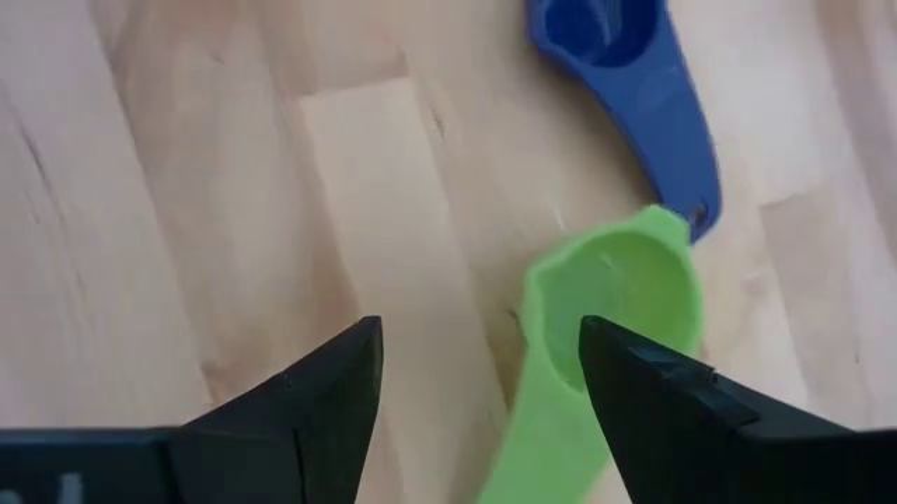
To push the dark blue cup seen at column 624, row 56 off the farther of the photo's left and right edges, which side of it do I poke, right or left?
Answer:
right
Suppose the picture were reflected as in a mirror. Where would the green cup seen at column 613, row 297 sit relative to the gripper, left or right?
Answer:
left
